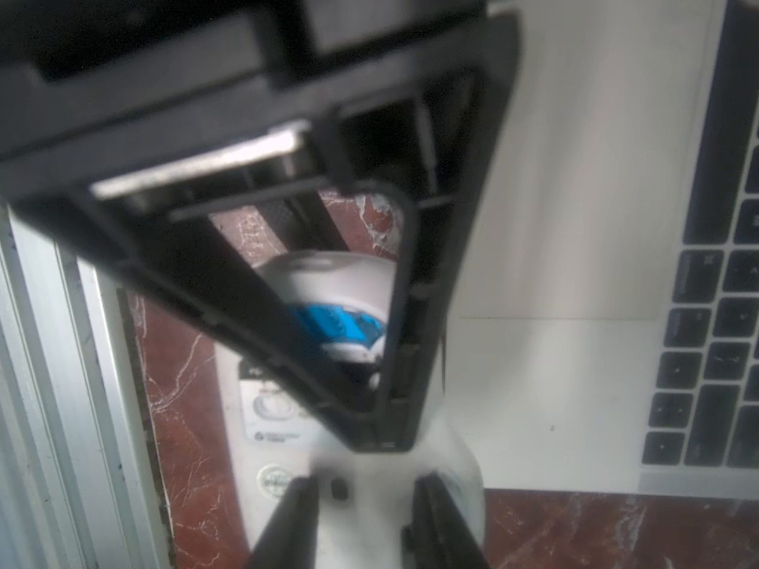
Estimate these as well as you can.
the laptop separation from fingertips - 165 millimeters
